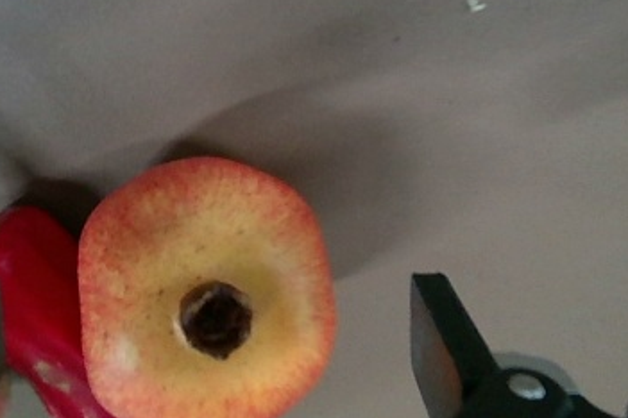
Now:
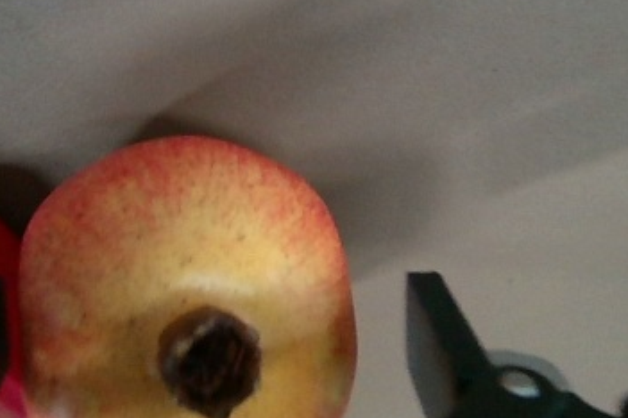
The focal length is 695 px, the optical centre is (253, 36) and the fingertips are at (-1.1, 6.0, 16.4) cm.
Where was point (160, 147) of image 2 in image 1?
[182, 165]
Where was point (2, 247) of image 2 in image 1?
[63, 243]
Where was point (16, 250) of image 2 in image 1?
[75, 244]
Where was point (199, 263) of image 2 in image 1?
[209, 250]
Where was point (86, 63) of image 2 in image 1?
[126, 100]
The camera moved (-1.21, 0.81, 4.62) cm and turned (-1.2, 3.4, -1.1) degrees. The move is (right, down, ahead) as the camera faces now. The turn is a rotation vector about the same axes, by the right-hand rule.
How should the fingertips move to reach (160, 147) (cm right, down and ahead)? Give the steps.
In image 1: (182, 165)
Lens distortion: small
Corrected for the turn = (182, 165) rotated by (1.2, -3.4, 1.1) degrees = (138, 149)
Parallax in x = 138 - 160 = -22 px
Pixels from centre = 138 - 253 = -115 px
Depth = (focal length * move right - pixels from centre * move ahead) / parallax = (695 * (-1.21) - (-115) * 4.62) / (-22) = (-840.95 - (-531.3)) / (-22) = -309.65 / (-22) = 14.1 cm
Right of the camera = (x - centre x) * depth / focal length = (160 - 253) * 14.1 / 695 = -1.9 cm
Down from the camera = (y - centre y) * depth / focal length = (147 - 36) * 14.1 / 695 = 2.3 cm
From the fingertips = (right, down, depth) - fingertips = (-1.9, 2.3, 14.1) - (-1.1, 6.0, 16.4) = (-0.8, -3.7, -2.3) cm
Between the fingers? no
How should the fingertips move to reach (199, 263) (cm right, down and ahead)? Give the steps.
In image 1: (209, 250)
Lens distortion: small
Corrected for the turn = (209, 250) rotated by (1.2, -3.4, 1.1) degrees = (164, 234)
Parallax in x = 164 - 199 = -35 px
Pixels from centre = 164 - 253 = -89 px
Depth = (focal length * move right - pixels from centre * move ahead) / parallax = (695 * (-1.21) - (-89) * 4.62) / (-35) = (-840.95 - (-411.18)) / (-35) = -429.77 / (-35) = 12.3 cm
Right of the camera = (x - centre x) * depth / focal length = (199 - 253) * 12.3 / 695 = -1.0 cm
Down from the camera = (y - centre y) * depth / focal length = (263 - 36) * 12.3 / 695 = 4.0 cm
From the fingertips = (right, down, depth) - fingertips = (-1.0, 4.0, 12.3) - (-1.1, 6.0, 16.4) = (0.1, -2.0, -4.1) cm
Between the fingers? no
